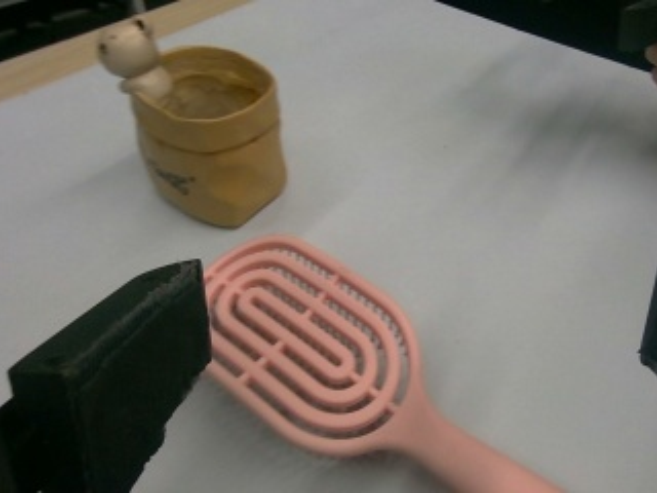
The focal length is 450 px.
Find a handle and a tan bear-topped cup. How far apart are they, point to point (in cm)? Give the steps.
Handle: at (460, 459), depth ≈ 17.6 cm
Tan bear-topped cup: at (208, 128), depth ≈ 21.5 cm
Offset in the image plane ≈ 18.3 cm
Depth offset = 21.5 - 17.6 = 3.9 cm
Distance = √(offset in the image plane² + depth offset²) = √(18.3² + 3.9²) = 18.7 cm
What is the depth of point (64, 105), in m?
0.338
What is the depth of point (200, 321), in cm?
8.0
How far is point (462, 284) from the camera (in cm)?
26.2
